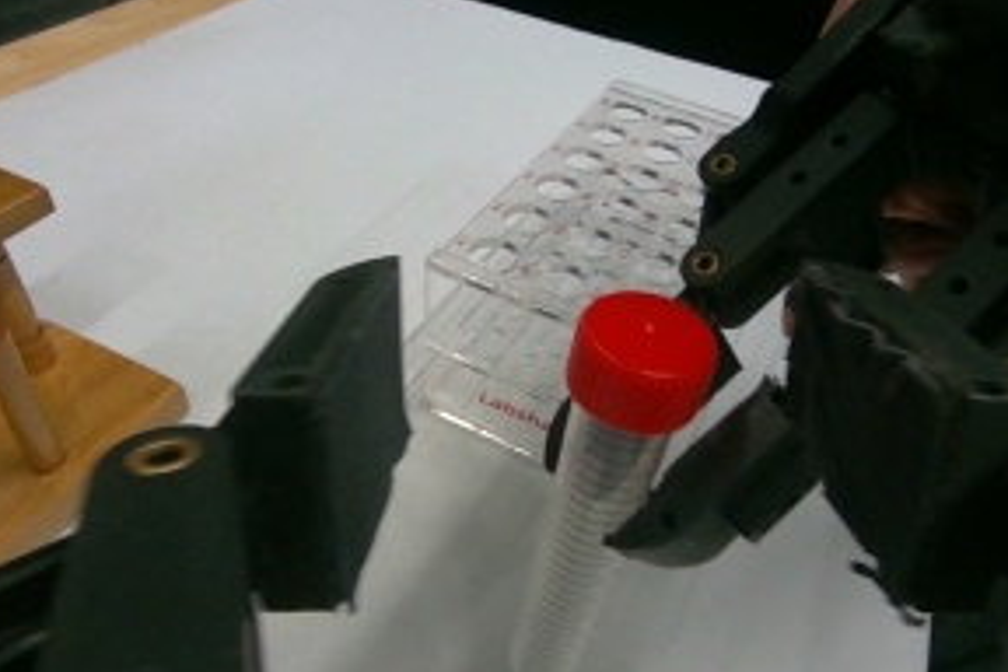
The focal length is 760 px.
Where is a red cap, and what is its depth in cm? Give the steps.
Position in the image: (645, 351)
Opposite edges: (576, 347), (708, 380)
Size in pixels = √((708 − 576)² + (380 − 347)²) = 136 px
Real size ≈ 2.0 cm
Distance = focal length × real size / size in pixels = 760 × 2.0 / 136 = 11.2 cm
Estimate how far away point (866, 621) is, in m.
0.237
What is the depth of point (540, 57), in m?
0.525
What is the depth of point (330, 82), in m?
0.469
